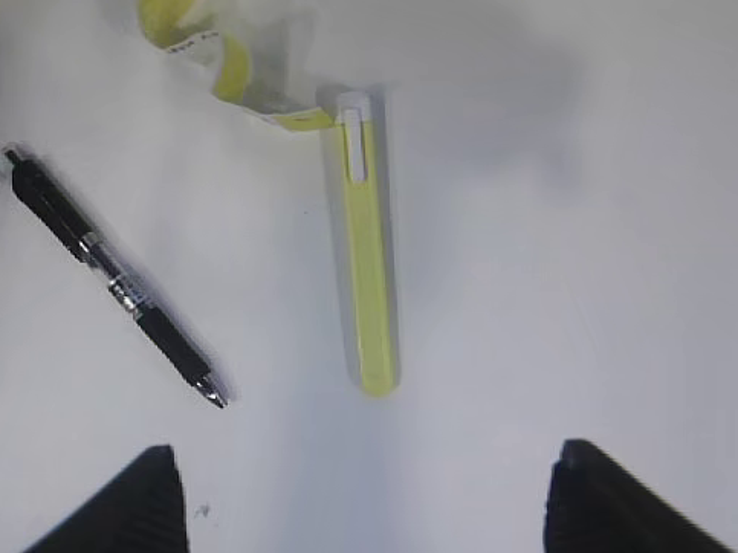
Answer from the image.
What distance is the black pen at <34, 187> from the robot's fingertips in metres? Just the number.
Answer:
0.268
